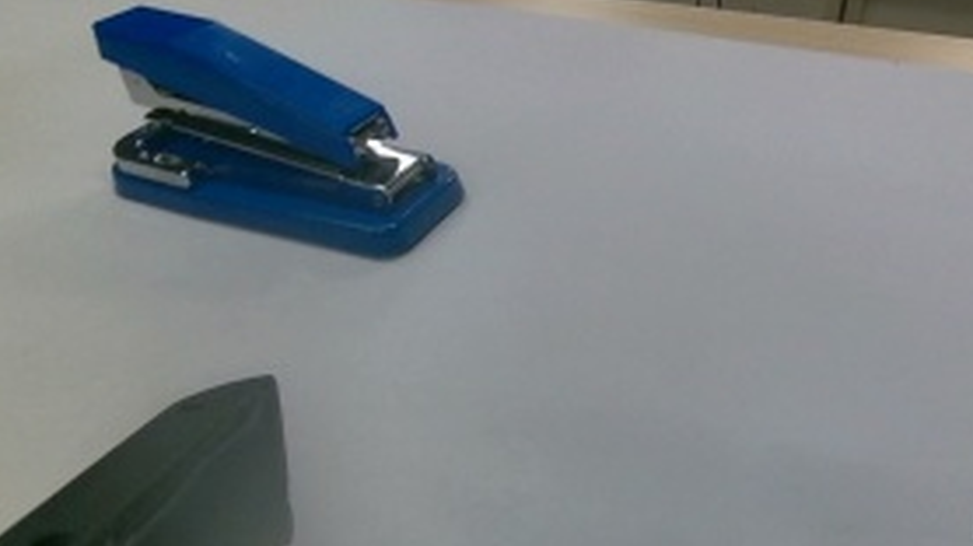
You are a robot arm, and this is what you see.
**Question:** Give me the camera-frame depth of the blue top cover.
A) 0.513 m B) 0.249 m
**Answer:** B

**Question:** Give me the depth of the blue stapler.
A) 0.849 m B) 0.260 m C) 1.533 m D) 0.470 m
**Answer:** B

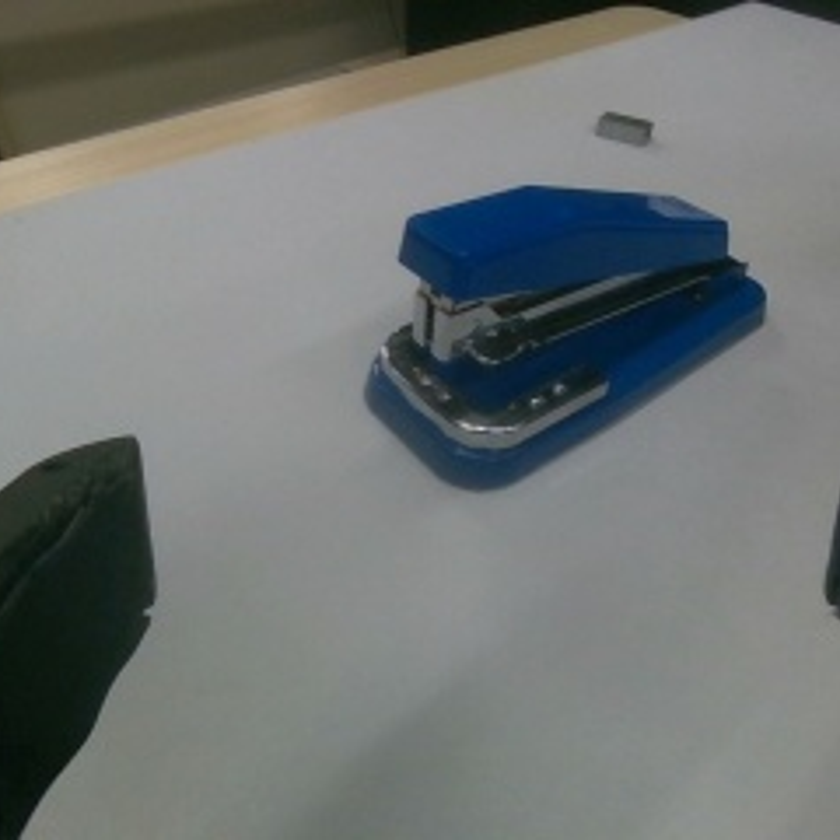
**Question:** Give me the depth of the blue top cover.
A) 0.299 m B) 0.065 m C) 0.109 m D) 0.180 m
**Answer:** D

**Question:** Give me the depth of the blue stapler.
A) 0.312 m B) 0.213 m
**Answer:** B

